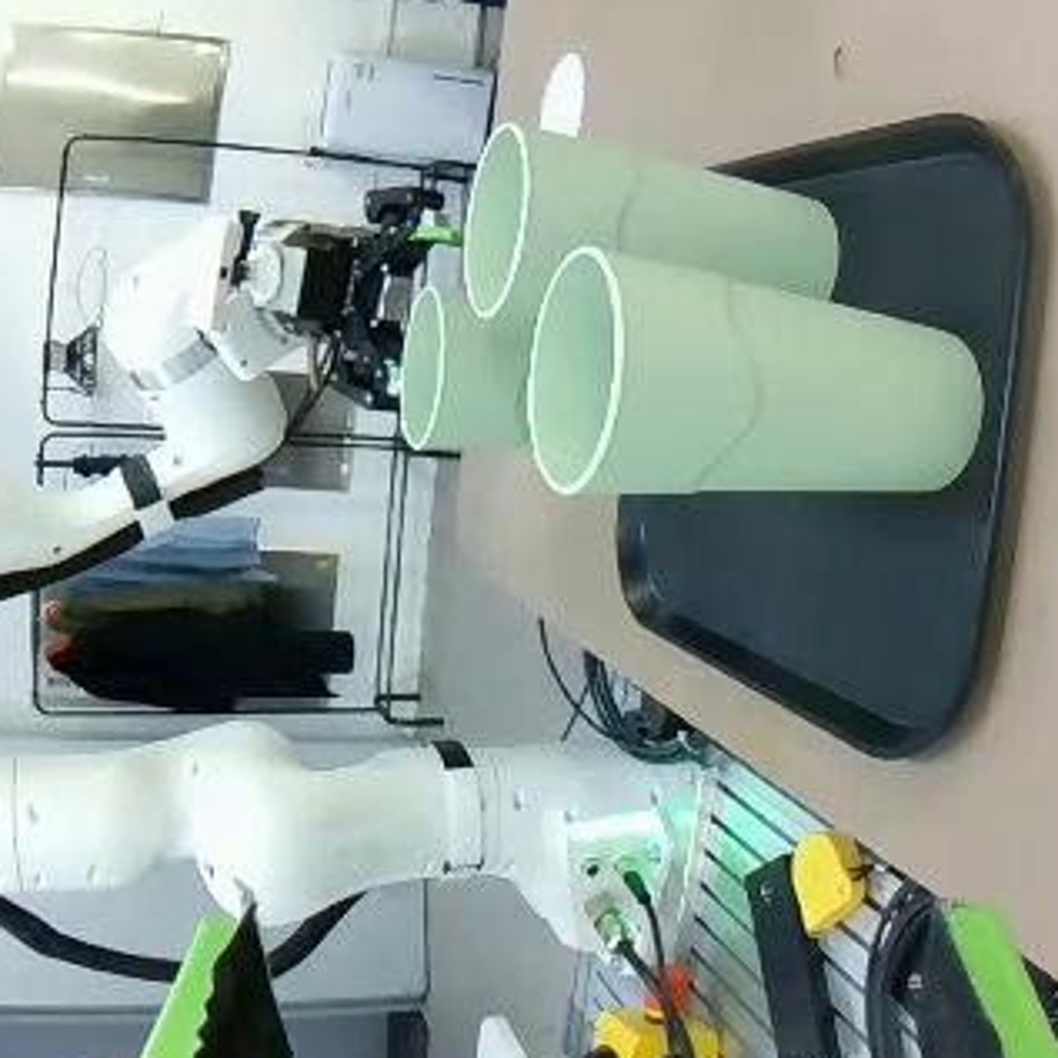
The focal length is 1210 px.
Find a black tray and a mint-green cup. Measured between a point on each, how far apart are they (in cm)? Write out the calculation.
Black tray: pixel (839, 602), depth ≈ 53.7 cm
Mint-green cup: pixel (682, 378), depth ≈ 38.6 cm
Difference in the image plane ≈ 11.0 cm
Depth difference = 53.7 − 38.6 = 15.1 cm
Distance = √(difference in the image plane² + depth difference²) = √(11.0² + 15.1²) = 18.7 cm
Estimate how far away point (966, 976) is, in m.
0.122
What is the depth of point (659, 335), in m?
0.381
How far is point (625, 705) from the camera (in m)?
1.027
